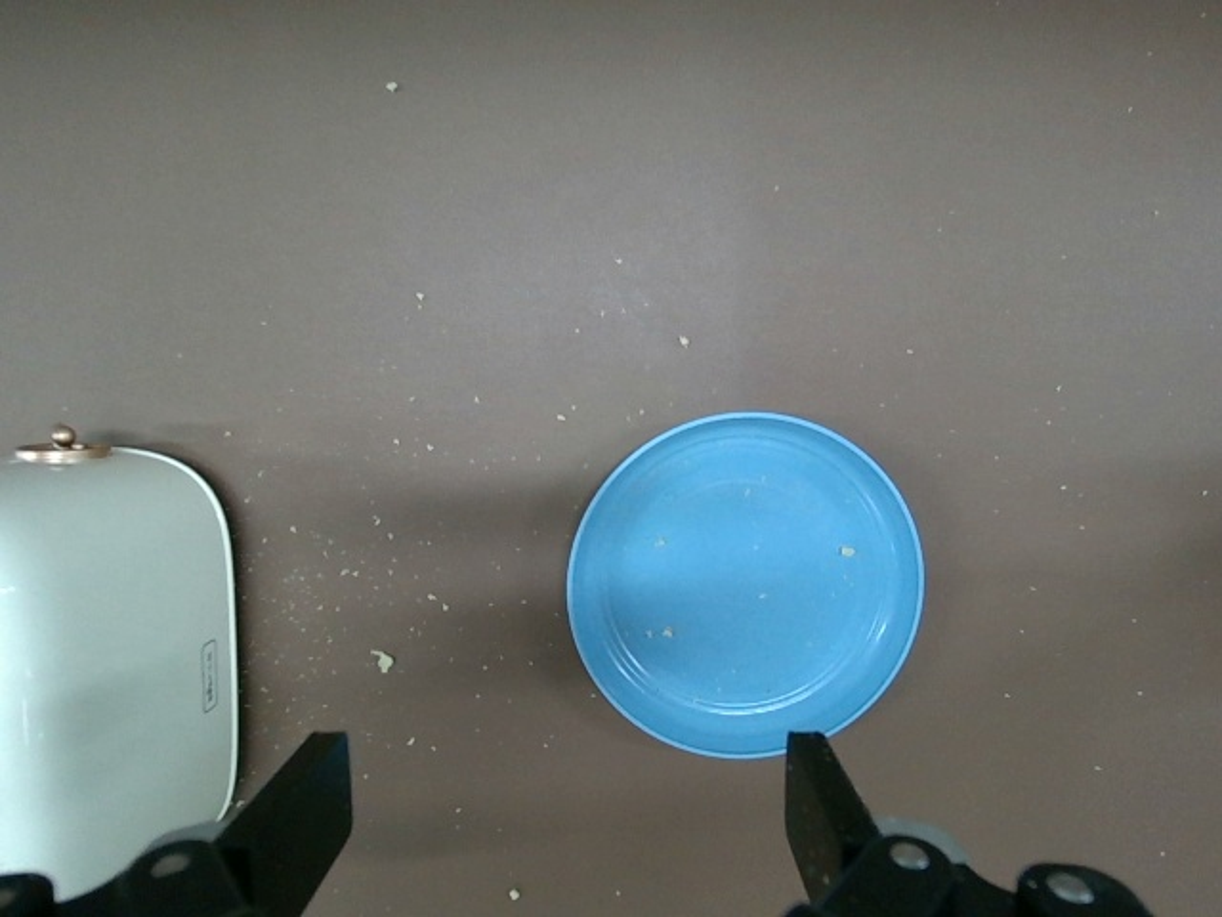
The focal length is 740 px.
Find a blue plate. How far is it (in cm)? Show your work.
Location: (747, 585)
Opposite edges: (579, 649), (912, 519)
Apparent size = √((912 − 579)² + (649 − 519)²) = 357 px
Real size ≈ 19.9 cm
Depth = focal length × real size / apparent size = 740 × 19.9 / 357 = 41.2 cm
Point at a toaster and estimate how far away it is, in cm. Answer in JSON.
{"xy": [107, 650], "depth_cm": 31.0}
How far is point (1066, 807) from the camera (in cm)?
45.9
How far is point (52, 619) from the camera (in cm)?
28.1
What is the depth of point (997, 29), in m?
0.40
